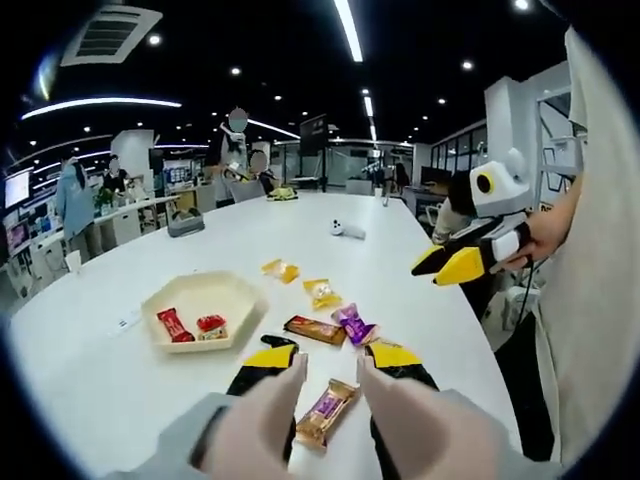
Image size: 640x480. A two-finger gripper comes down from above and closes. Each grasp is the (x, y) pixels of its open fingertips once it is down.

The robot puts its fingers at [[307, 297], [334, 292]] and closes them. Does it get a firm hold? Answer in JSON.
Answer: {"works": true}

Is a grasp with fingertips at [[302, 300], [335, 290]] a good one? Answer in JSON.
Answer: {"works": true}

